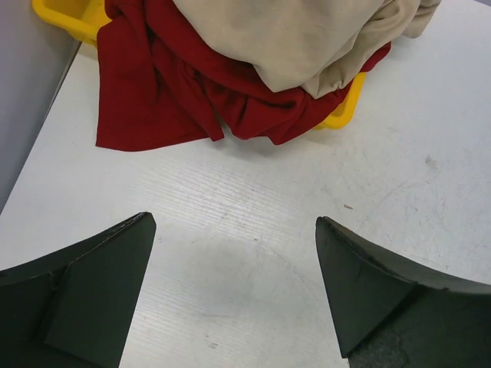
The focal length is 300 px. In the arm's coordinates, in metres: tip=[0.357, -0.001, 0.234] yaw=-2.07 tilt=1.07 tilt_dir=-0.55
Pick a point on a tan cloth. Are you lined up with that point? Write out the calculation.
Tan cloth: pixel (312, 45)
Going straight down, the gripper lands at: (226, 233)
Offset right in the image ≈ 0.065 m
Offset up in the image ≈ 0.147 m
Image right, in the arm's axes = (cos(yaw), sin(yaw)) = (cos(-2.07), sin(-2.07)) = (-0.479, -0.878)
Image up, in the arm's axes = (-sin(yaw), cos(yaw)) = (0.878, -0.479)
Move = offset right × image right + offset up × image up = 0.065 × (-0.479, -0.878) + 0.147 × (0.878, -0.479) = (0.098, -0.127) m
New position = tip + move = (0.357, -0.001) + (0.098, -0.127) = (0.455, -0.128) m
Length of the move = √(0.098² + (-0.127)²) = 0.160 m
Lined up (within 0.02 m)? 0.160 ≥ 0.02, so no
